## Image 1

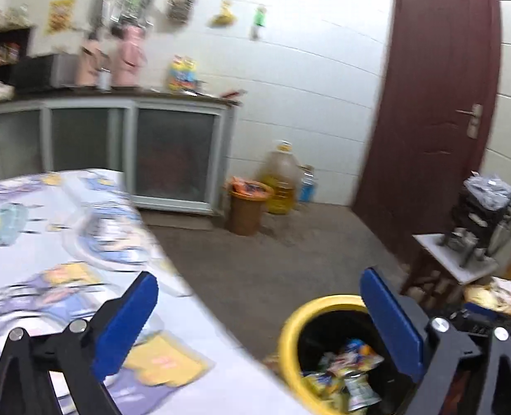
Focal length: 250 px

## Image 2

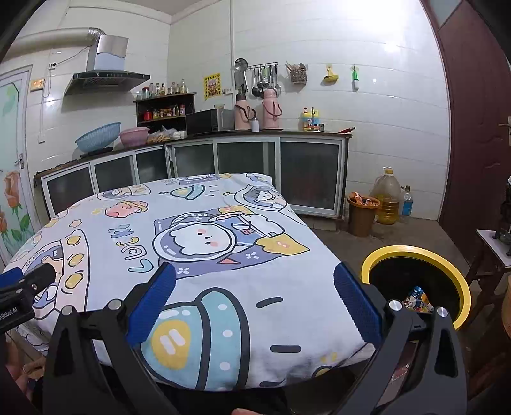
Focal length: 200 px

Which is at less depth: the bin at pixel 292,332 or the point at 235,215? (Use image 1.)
the bin at pixel 292,332
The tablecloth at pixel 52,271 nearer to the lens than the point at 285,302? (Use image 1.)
yes
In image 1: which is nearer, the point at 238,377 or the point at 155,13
the point at 238,377
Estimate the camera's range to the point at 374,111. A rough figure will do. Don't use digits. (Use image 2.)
one thousand four hundred twenty-nine millimetres
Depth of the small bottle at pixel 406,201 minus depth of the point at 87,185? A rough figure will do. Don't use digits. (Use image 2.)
two hundred forty-five millimetres
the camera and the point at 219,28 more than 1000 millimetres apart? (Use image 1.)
yes
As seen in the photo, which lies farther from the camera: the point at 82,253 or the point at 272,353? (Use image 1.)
the point at 272,353
